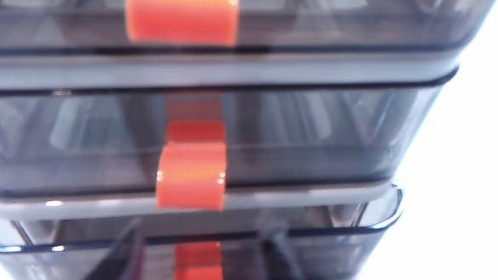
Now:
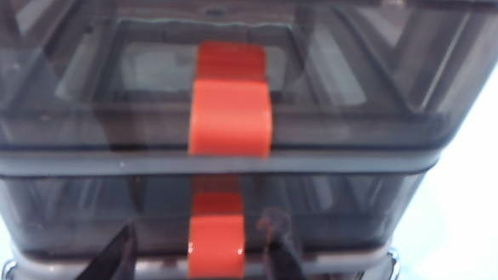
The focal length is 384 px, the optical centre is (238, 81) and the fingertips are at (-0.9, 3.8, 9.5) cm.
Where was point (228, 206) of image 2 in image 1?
[209, 133]
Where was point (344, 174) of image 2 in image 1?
[340, 87]
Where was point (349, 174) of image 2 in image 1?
[346, 87]
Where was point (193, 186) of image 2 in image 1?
[170, 113]
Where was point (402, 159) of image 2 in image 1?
[412, 64]
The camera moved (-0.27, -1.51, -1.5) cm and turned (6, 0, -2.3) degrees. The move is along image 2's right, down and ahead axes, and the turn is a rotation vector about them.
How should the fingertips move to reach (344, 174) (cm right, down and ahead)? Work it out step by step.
Match in image 1: (340, 87)
Lens distortion: small
With the camera's turn undone = (340, 87) rotated by (-6, 0, 2.3) degrees = (340, 132)
Shift in y = 132 - 174 = -42 px
Pixels from centre = 132 - 81 = 51 px
Depth = (focal length · move down - pixels from centre · move ahead) / shift = (384 · (-1.51) - 51 · (-1.5)) / (-42) = (-579.84 - (-76.5)) / (-42) = -503.34 / (-42) = 12.0 cm
Right of the camera = (x - centre x) · depth / focal length = (344 - 238) · 12.0 / 384 = 3.3 cm
Down from the camera = (y - centre y) · depth / focal length = (174 - 81) · 12.0 / 384 = 2.9 cm
Offset = (right, down, depth) - fingertips = (3.3, 2.9, 12.0) - (-0.9, 3.8, 9.5) = (4.2, -0.9, 2.5) cm
Between the fingers? no
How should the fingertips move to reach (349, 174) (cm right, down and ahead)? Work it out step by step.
Match in image 1: (346, 87)
Lens distortion: small
With the camera's turn undone = (346, 87) rotated by (-6, 0, 2.3) degrees = (346, 132)
Shift in y = 132 - 174 = -42 px
Pixels from centre = 132 - 81 = 51 px
Depth = (focal length · move down - pixels from centre · move ahead) / shift = (384 · (-1.51) - 51 · (-1.5)) / (-42) = (-579.84 - (-76.5)) / (-42) = -503.34 / (-42) = 12.0 cm
Right of the camera = (x - centre x) · depth / focal length = (349 - 238) · 12.0 / 384 = 3.5 cm
Down from the camera = (y - centre y) · depth / focal length = (174 - 81) · 12.0 / 384 = 2.9 cm
Offset = (right, down, depth) - fingertips = (3.5, 2.9, 12.0) - (-0.9, 3.8, 9.5) = (4.4, -0.9, 2.5) cm
Between the fingers? no
